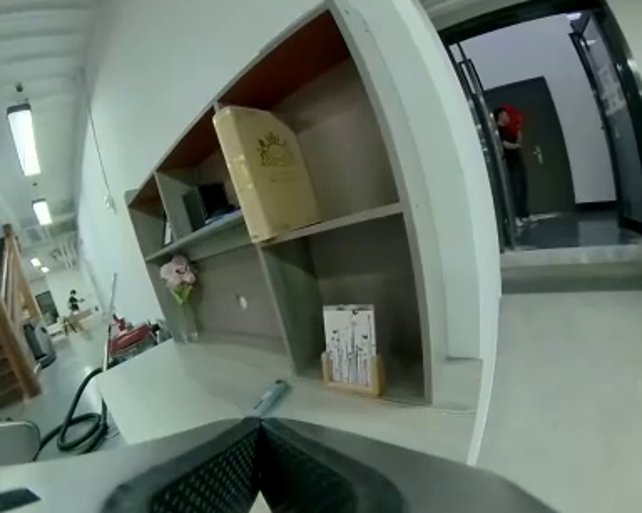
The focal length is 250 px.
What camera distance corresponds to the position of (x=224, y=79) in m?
0.542

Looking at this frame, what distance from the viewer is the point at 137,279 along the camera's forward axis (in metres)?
1.475

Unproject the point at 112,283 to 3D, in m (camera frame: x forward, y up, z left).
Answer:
(1.267, -0.134, 1.326)

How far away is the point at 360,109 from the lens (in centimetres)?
41.7

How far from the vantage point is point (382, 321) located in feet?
1.595

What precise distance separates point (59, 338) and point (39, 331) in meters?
0.842

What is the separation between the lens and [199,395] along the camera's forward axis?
436 mm

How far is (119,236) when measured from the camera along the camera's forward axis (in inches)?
59.57

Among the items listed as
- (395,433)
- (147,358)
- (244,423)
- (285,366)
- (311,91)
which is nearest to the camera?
(244,423)

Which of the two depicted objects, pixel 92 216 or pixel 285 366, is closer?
pixel 285 366

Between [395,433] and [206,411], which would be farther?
[206,411]

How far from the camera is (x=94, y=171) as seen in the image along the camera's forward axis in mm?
1603

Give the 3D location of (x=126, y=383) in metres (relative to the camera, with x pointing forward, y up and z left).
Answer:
(0.517, -0.355, 0.543)

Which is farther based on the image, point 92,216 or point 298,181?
point 92,216

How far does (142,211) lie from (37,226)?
4452 mm

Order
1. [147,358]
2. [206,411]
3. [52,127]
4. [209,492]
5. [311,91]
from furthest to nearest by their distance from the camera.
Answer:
[52,127] > [147,358] > [311,91] > [206,411] > [209,492]

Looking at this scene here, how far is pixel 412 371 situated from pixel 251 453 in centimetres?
39.8

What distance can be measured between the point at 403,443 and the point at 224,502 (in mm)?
286

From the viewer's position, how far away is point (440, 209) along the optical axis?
15.55 inches

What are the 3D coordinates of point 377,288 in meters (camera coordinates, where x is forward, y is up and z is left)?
(0.482, -0.058, -0.106)

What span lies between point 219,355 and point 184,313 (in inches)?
11.06

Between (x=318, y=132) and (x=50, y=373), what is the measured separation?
372.6 cm

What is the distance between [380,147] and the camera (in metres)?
0.419
